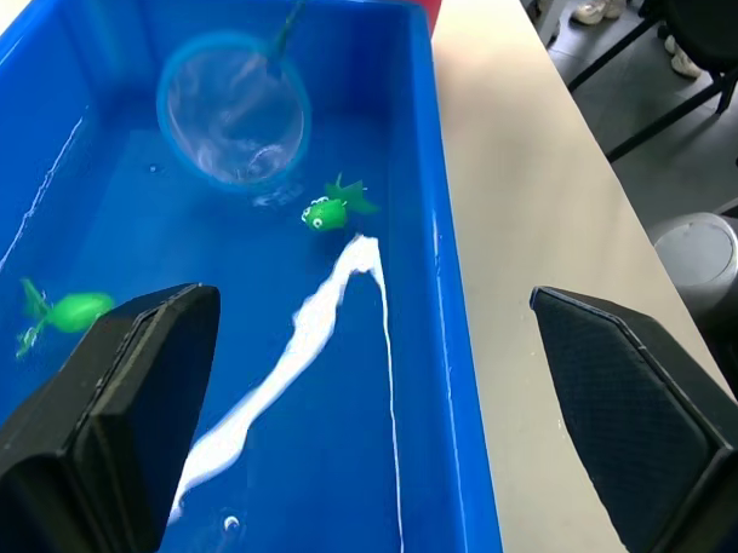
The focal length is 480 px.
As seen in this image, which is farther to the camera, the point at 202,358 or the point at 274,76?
the point at 274,76

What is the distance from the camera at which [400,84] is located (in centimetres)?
21.9

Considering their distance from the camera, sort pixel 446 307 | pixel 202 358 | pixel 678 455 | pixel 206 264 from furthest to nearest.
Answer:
1. pixel 206 264
2. pixel 446 307
3. pixel 202 358
4. pixel 678 455

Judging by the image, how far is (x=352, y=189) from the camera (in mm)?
230

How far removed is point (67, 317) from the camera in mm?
178

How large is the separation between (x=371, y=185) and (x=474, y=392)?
0.14 m

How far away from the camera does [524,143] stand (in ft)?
1.03

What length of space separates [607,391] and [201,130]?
8.19 inches

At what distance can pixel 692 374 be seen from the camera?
0.215ft

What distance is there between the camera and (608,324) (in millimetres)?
76

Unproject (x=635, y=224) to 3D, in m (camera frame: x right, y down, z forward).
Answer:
(0.159, -0.031, 0.284)

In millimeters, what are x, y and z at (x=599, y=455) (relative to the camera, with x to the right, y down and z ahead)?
(38, 29, 78)

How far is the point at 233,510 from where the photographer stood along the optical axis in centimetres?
15.7

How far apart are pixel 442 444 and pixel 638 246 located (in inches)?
8.44

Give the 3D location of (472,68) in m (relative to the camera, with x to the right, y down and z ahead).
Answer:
(0.078, -0.158, 0.359)

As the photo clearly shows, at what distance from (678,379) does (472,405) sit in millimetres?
65

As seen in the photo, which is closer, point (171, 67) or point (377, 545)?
point (377, 545)

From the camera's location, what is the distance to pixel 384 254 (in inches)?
8.53

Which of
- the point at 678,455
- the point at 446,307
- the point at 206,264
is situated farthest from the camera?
the point at 206,264

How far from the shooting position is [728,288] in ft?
1.22

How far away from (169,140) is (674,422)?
22.0 centimetres

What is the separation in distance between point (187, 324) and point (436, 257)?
0.299 feet

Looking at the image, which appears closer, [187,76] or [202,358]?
[202,358]
